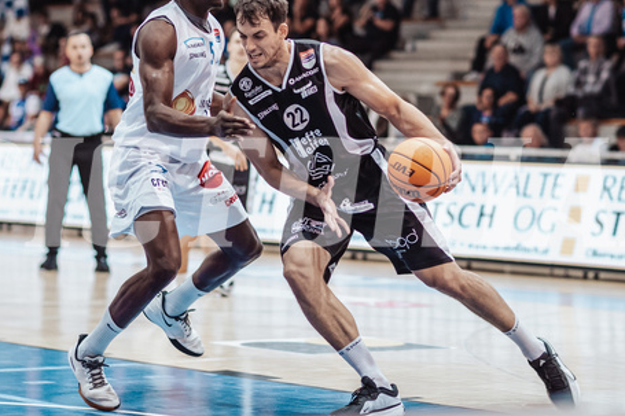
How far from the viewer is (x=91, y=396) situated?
6.17m

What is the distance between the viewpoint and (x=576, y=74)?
16.3m

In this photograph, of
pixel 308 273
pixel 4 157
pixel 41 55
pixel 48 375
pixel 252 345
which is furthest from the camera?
pixel 41 55

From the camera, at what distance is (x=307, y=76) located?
5.94 m

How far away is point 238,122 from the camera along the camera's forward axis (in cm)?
563

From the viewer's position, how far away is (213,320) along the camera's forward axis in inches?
388

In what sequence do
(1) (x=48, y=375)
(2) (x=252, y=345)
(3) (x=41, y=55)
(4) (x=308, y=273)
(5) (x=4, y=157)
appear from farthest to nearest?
(3) (x=41, y=55) → (5) (x=4, y=157) → (2) (x=252, y=345) → (1) (x=48, y=375) → (4) (x=308, y=273)

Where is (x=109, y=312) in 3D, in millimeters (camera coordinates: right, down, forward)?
(-962, 494, 6240)

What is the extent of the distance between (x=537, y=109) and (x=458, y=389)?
30.9 feet

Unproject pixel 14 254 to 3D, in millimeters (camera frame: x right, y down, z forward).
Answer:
(-3462, 542, 15314)

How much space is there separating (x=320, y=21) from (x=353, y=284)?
20.9 feet

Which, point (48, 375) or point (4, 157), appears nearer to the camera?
point (48, 375)

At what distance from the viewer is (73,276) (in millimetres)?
12863

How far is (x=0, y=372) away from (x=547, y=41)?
11680 mm

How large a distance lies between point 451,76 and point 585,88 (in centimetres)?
336

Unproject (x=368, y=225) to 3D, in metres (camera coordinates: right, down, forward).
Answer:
(0.26, 0.08, 6.05)

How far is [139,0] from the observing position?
894 inches

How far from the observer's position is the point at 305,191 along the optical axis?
19.5 feet

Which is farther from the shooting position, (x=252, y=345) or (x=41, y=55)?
(x=41, y=55)

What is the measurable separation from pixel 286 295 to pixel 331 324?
5968 mm

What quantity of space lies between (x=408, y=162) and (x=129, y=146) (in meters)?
1.43

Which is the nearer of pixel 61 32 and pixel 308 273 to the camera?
pixel 308 273

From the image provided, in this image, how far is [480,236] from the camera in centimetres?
1454
